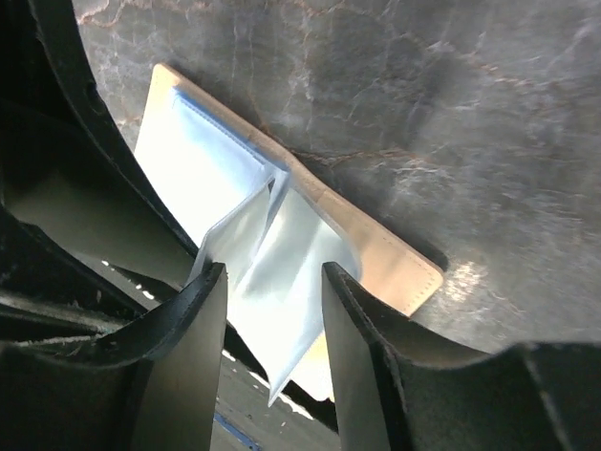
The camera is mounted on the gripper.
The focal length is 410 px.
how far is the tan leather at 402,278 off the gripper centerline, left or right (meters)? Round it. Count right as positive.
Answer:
0.05
